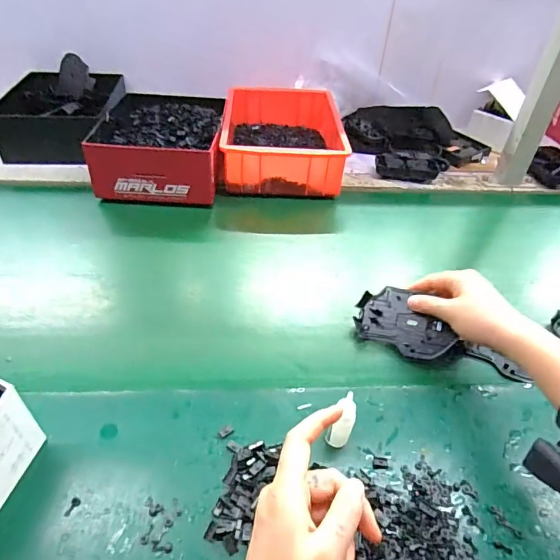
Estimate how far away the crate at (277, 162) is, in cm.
79.7
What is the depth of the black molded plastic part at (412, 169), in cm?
79.2
